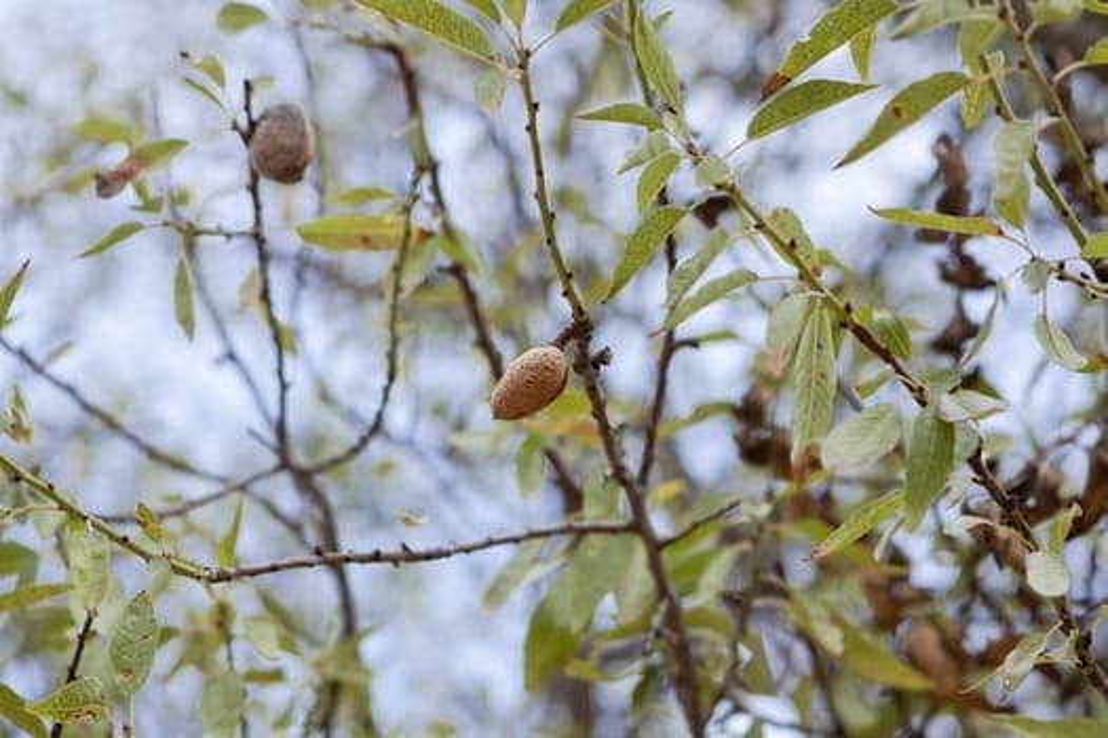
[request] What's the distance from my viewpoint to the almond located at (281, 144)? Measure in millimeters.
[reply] About 853 mm.
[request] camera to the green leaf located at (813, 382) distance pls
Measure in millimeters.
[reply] About 679 mm.
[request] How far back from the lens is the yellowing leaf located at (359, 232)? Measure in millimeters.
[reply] About 878 mm.
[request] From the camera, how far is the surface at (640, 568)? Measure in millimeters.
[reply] About 893 mm.
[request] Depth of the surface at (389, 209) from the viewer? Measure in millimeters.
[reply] About 909 mm.
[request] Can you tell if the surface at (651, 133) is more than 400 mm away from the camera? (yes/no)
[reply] Yes.
